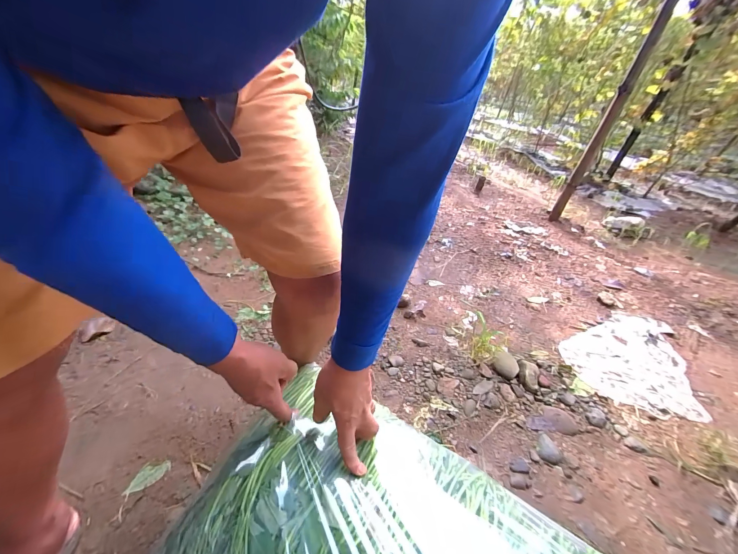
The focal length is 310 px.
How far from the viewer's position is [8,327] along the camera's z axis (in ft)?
0.96

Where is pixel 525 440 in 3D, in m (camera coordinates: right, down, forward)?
(0.373, 0.389, 0.741)

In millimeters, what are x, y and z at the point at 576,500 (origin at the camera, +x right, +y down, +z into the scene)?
(434, 467, 650)

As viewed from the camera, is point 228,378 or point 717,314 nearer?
point 228,378

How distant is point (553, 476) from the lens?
2.240ft

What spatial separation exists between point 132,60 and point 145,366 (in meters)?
0.87

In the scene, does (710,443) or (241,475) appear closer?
(241,475)

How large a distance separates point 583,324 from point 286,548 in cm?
113.0

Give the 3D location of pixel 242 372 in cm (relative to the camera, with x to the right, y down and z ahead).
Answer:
(-16.1, 12.1, 39.5)

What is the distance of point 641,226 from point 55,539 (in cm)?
278.1

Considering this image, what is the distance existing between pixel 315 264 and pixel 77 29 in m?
0.28

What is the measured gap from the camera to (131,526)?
0.56 metres

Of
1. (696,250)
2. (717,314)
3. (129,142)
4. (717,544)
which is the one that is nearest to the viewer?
(129,142)

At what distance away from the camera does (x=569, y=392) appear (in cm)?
85.3

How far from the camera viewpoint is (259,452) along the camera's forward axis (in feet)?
1.46

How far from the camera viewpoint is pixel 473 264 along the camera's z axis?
1362mm

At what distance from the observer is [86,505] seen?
57.4 centimetres

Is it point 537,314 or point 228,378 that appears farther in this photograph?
point 537,314

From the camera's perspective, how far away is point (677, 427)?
787 mm

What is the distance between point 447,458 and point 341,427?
20.8cm

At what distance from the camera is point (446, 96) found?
234 millimetres

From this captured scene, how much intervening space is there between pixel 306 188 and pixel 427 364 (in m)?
0.67

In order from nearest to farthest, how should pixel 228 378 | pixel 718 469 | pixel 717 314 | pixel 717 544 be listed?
pixel 228 378, pixel 717 544, pixel 718 469, pixel 717 314
